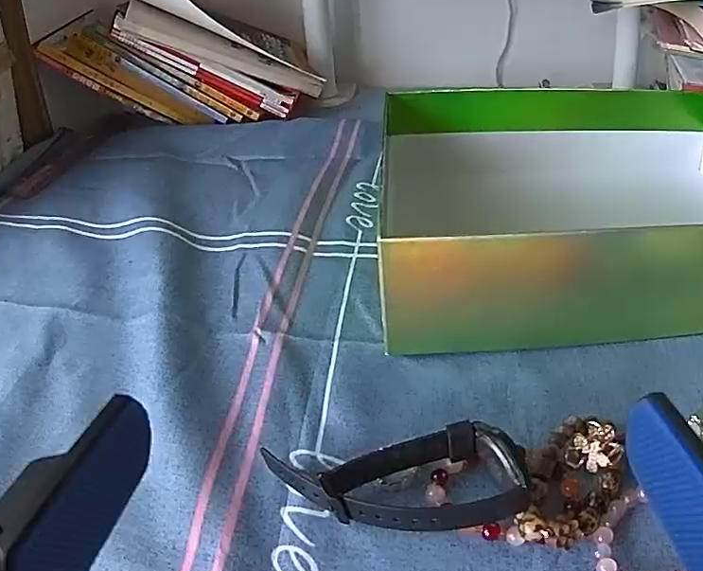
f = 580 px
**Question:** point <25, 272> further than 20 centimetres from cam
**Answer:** Yes

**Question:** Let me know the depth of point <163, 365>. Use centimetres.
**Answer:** Roughly 30.7 centimetres.

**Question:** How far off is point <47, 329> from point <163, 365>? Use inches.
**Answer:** About 4.1 inches.

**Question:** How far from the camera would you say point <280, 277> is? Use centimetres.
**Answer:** Roughly 37.0 centimetres from the viewpoint.

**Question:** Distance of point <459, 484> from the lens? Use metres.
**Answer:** I'd estimate 0.238 metres.

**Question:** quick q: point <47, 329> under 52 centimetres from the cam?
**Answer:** Yes

